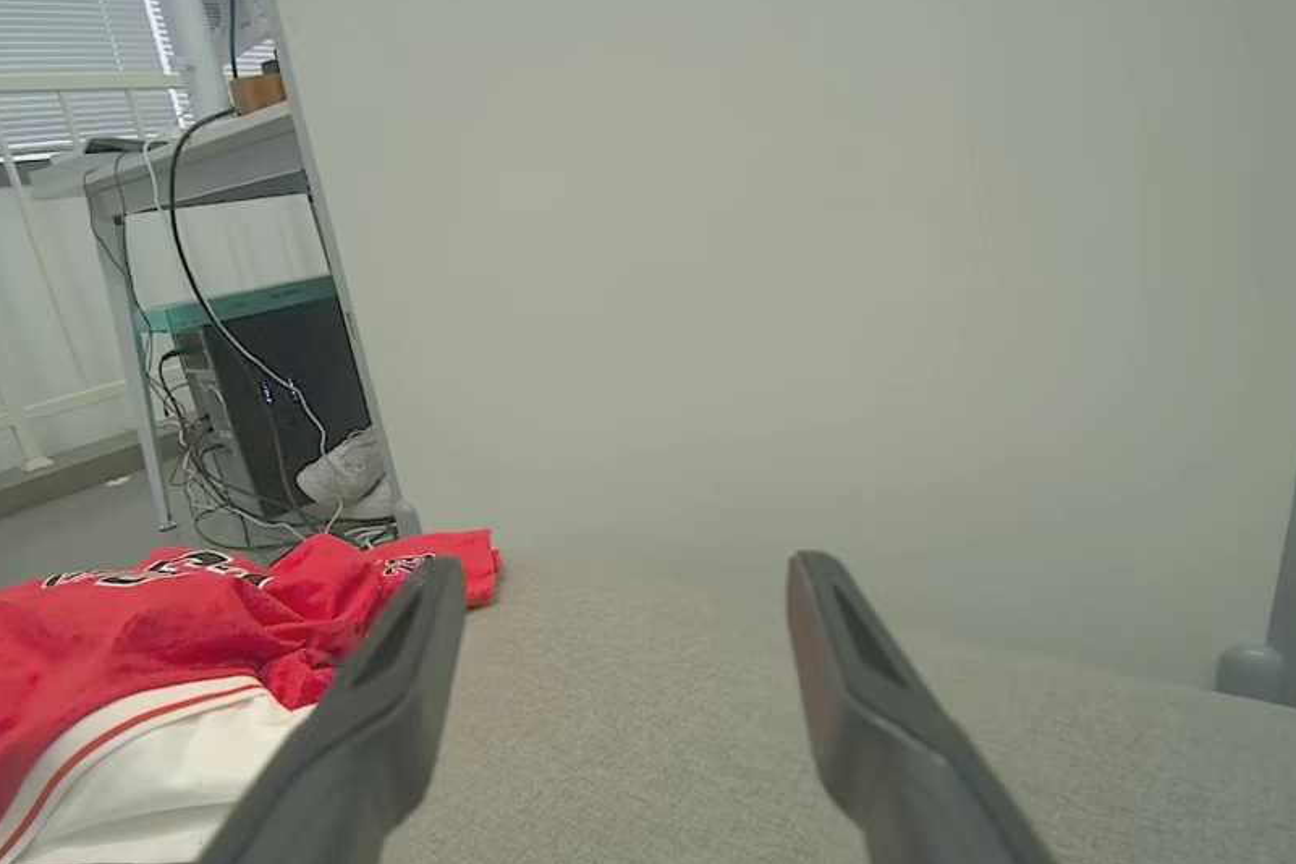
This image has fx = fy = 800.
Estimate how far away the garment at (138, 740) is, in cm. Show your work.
Real size ≈ 13.2 cm
Endpoints: (124, 572), (149, 861)
Apparent size = √((149 - 124)² + (861 - 572)²) = 290 px
Depth = focal length × real size / apparent size = 800 × 13.2 / 290 = 36.4 cm
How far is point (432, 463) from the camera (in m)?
1.04
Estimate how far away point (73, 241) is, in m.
2.43
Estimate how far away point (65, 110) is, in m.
2.23
